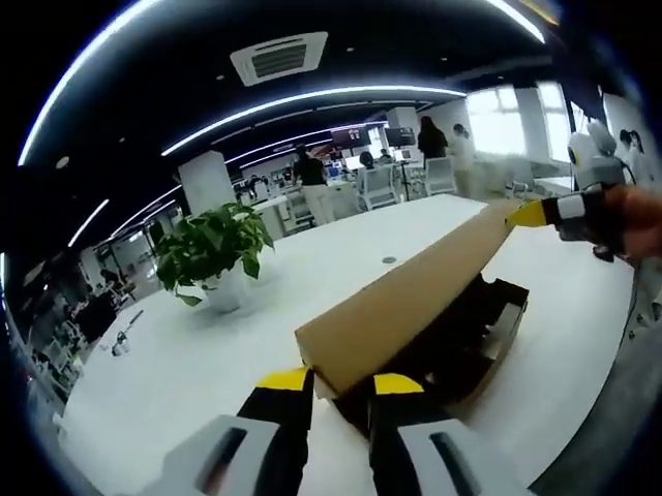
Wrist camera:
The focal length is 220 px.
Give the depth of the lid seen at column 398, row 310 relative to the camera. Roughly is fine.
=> 12 cm.
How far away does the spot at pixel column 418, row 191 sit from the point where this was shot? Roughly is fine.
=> 314 cm or so.
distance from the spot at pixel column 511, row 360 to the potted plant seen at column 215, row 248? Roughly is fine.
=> Looks like 60 cm.
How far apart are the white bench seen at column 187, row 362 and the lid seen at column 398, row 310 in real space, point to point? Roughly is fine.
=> Roughly 54 cm.
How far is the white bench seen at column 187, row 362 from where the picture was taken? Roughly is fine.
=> About 40 cm from the camera.
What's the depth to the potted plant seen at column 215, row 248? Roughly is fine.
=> It's 43 cm away.
